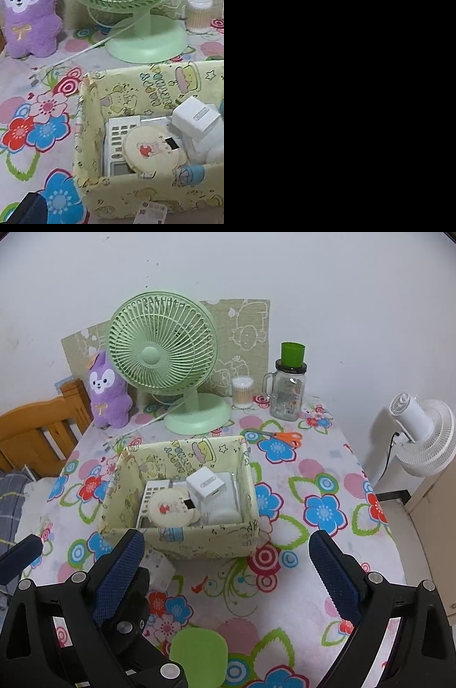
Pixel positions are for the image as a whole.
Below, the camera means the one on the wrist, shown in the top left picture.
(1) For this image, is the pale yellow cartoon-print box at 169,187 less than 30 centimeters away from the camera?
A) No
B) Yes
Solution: B) Yes
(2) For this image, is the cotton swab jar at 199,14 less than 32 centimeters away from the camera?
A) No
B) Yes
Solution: A) No
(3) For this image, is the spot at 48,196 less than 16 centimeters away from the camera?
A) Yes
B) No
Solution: B) No
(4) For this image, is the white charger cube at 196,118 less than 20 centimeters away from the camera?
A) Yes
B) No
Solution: B) No
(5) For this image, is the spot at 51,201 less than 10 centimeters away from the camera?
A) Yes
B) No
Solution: B) No
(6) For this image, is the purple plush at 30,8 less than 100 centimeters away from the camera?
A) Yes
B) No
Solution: A) Yes
